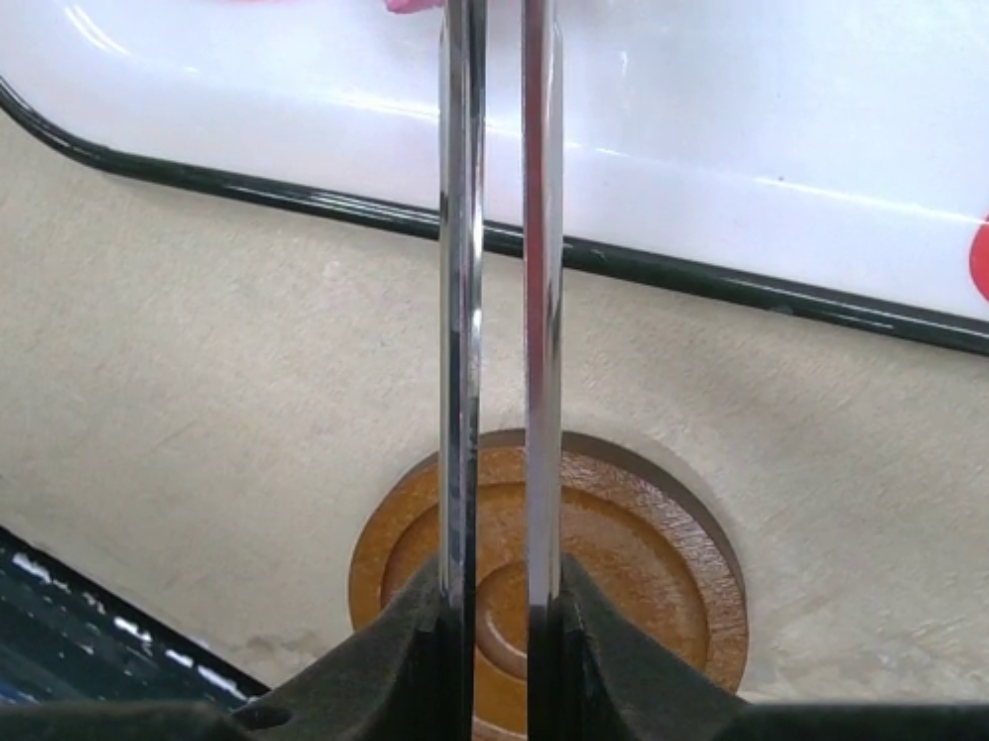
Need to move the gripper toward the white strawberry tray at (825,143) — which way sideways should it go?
right
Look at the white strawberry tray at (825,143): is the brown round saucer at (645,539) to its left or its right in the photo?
left
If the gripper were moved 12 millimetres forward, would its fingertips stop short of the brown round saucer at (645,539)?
yes
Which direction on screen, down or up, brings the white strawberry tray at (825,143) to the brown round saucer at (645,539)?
down
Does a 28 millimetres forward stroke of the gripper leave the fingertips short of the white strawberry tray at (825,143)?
yes
